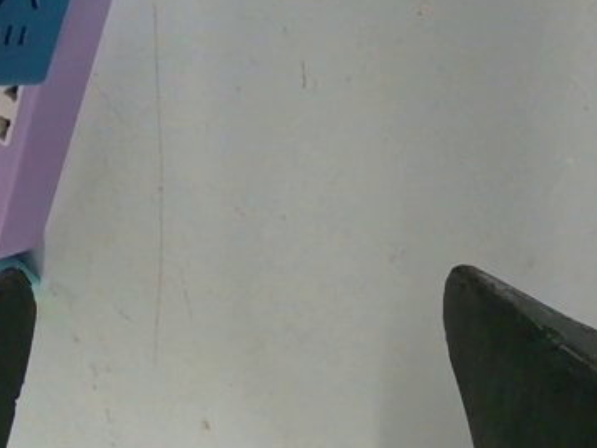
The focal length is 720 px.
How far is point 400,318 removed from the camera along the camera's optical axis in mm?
278

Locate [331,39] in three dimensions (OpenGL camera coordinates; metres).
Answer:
(0.012, 0.068, -0.264)

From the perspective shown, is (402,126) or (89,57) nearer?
(402,126)

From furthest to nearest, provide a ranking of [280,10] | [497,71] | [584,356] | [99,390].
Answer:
[99,390] > [280,10] > [497,71] > [584,356]

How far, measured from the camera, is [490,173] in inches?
9.92

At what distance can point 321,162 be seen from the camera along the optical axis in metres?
0.277

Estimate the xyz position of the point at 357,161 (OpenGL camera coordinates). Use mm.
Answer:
(21, 24, -271)

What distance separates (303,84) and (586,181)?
104 mm

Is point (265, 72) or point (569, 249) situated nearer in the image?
point (569, 249)

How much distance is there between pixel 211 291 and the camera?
0.312 m

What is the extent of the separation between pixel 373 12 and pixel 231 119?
0.071 metres

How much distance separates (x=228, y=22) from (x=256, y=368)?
0.476ft

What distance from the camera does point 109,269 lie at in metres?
0.333

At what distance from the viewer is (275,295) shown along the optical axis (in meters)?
0.299

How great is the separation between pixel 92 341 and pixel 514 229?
0.678ft

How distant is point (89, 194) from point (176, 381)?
9.6 centimetres

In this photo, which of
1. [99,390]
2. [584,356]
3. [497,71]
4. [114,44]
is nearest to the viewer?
[584,356]

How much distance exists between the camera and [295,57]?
0.891 ft

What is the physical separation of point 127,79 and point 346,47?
0.101 m

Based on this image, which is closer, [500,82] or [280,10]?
[500,82]

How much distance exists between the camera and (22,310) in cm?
14.1

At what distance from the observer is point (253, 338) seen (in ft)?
1.012

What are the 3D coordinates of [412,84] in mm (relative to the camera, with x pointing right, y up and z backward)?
(39, 49, -256)
